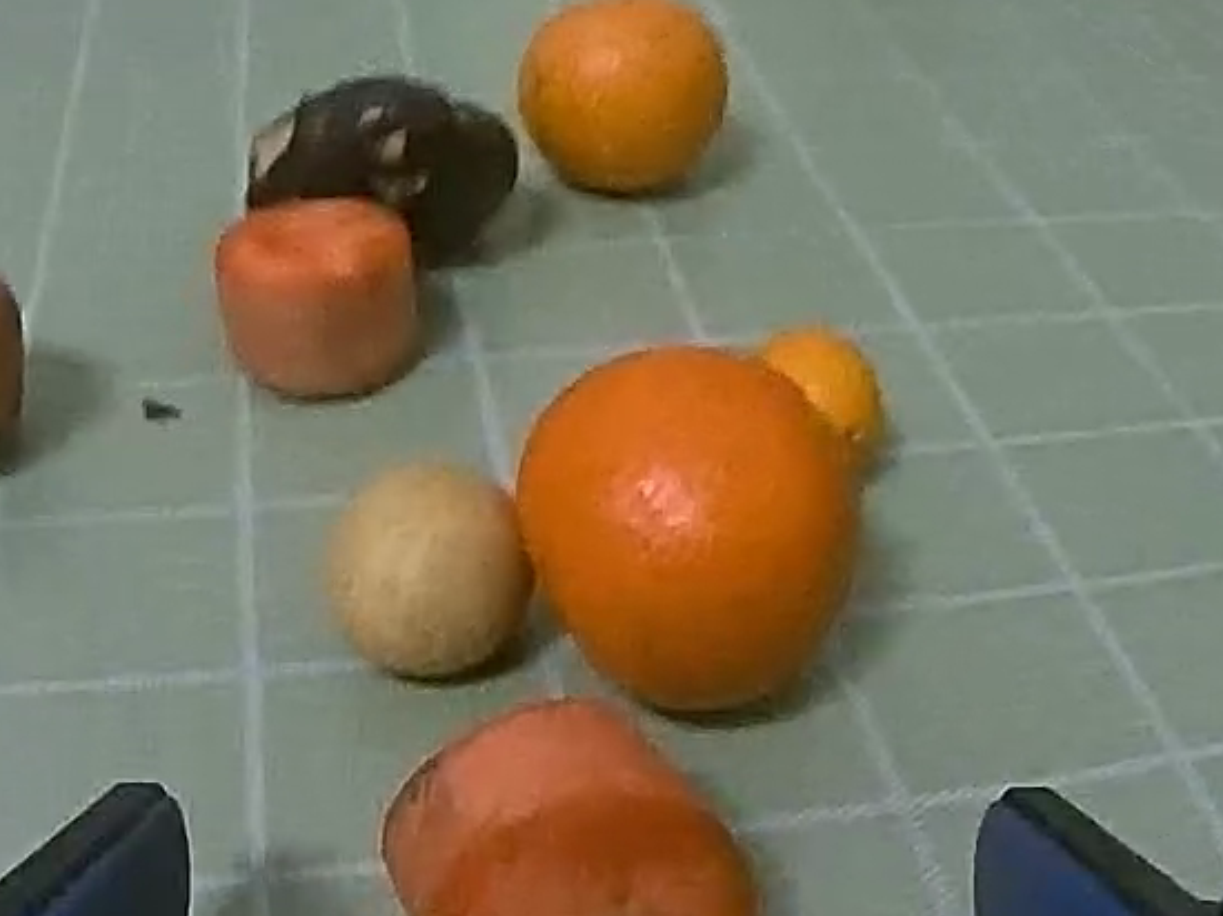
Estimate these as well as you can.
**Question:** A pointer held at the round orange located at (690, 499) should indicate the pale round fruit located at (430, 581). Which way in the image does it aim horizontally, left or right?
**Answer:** left

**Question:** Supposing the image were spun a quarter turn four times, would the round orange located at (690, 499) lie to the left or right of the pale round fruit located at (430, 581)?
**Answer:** right

